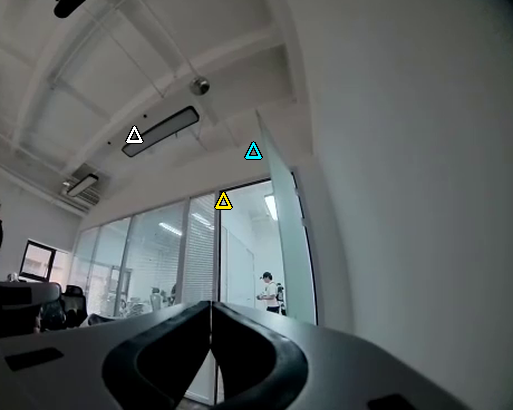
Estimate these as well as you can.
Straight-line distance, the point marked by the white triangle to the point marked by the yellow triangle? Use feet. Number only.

7.2

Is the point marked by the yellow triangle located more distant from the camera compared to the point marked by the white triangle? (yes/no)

No

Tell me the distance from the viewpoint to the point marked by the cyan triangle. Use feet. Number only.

7.0

